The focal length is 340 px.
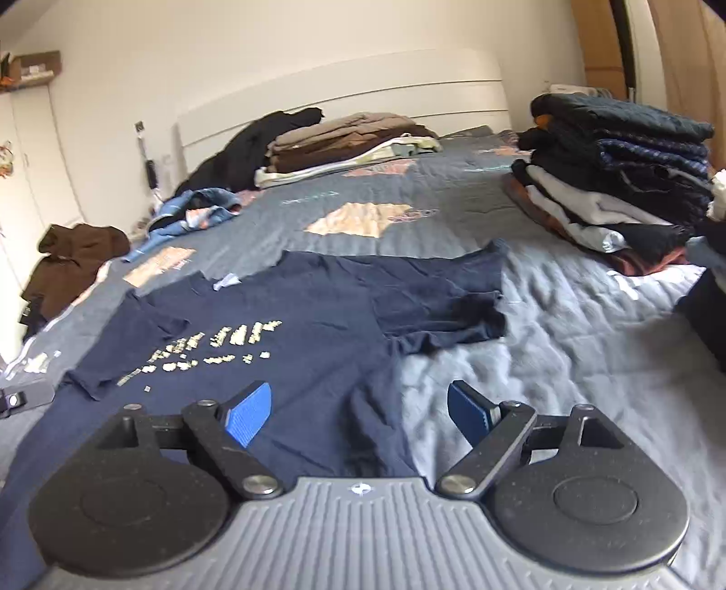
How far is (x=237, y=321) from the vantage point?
1.386 ft

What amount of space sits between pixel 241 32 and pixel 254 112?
1.680ft

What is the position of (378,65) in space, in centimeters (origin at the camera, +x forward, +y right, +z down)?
(135.3, 9.4, -118.0)

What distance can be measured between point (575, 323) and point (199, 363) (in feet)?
1.37

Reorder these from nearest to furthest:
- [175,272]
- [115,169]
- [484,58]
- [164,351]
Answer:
[164,351]
[175,272]
[484,58]
[115,169]

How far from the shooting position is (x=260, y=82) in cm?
144.0

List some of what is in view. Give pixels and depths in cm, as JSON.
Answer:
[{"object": "navy T-shirt", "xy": [291, 345], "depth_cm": 35.8}]

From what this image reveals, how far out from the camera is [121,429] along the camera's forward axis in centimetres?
7.0

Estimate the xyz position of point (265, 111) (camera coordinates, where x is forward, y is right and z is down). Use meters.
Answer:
(1.480, -0.480, -0.991)

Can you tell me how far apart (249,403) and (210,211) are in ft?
3.18

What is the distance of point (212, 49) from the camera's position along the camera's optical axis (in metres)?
1.33

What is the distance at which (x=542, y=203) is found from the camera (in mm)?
510

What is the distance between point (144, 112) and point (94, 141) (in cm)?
52.1

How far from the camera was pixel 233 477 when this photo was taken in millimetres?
61

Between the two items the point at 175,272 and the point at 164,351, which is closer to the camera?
the point at 164,351

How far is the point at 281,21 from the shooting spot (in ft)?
4.12

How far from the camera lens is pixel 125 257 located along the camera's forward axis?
0.89 meters

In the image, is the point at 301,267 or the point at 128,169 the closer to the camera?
the point at 301,267
